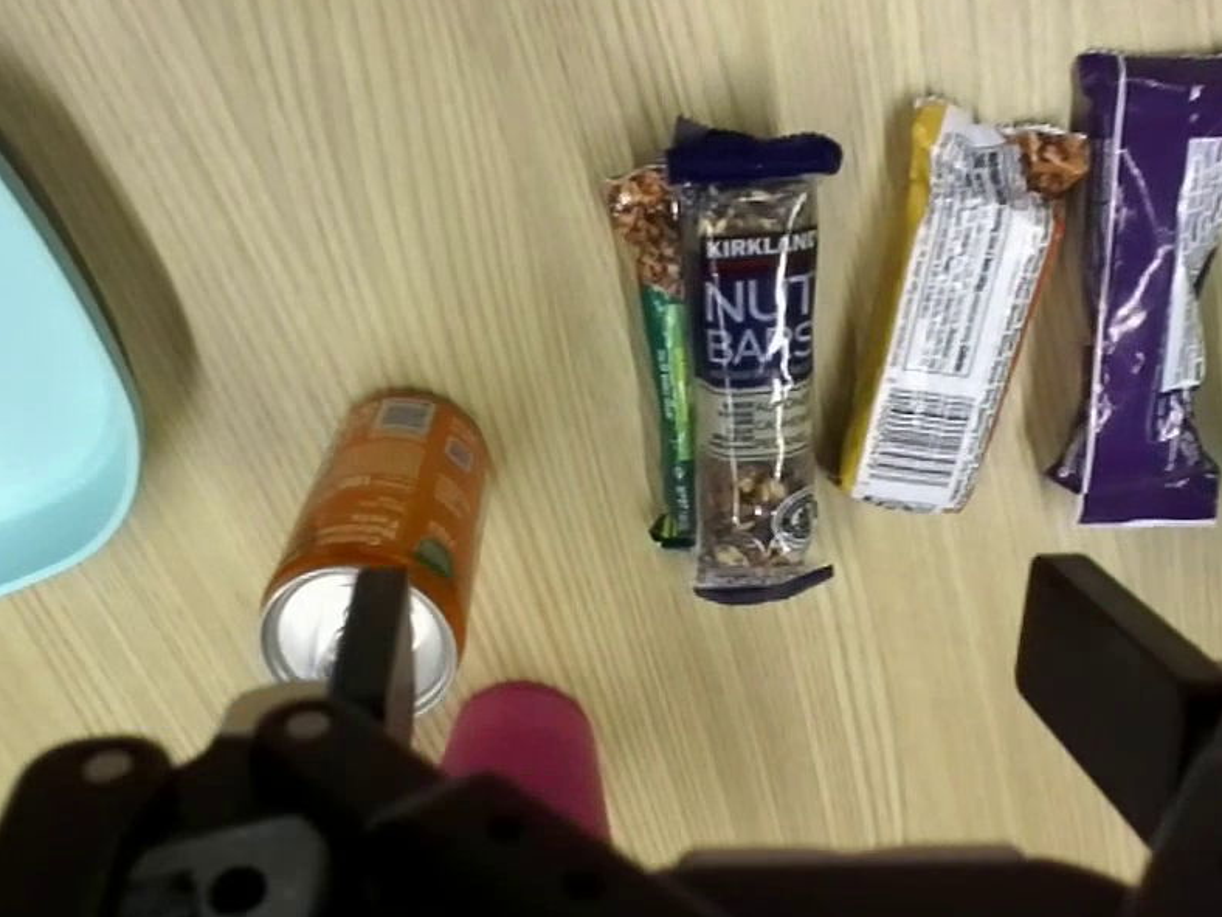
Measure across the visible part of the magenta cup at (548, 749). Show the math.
Physical size ≈ 5.8 cm
Edges: (458, 712), (601, 772)
Size in pixels = √((601 - 458)² + (772 - 712)²) = 155 px
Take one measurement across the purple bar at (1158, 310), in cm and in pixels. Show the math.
Physical size ≈ 13.6 cm
Edges: (1144, 526), (1175, 54)
Size in pixels = √((1175 - 1144)² + (526 - 54)²) = 473 px
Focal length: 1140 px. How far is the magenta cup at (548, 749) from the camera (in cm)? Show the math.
Depth = focal length · physical size / size in pixels = 1140 · 5.8 / 155 = 42.7 cm
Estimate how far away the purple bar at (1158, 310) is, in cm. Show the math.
Depth = focal length · physical size / size in pixels = 1140 · 13.6 / 473 = 32.8 cm
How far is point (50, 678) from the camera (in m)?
0.46
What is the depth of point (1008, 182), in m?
0.32
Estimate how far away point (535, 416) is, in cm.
37.9
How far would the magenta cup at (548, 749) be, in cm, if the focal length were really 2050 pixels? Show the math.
Depth = focal length · physical size / size in pixels = 2050 · 5.8 / 155 = 76.7 cm
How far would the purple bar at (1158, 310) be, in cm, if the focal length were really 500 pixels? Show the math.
Depth = focal length · physical size / size in pixels = 500 · 13.6 / 473 = 14.4 cm
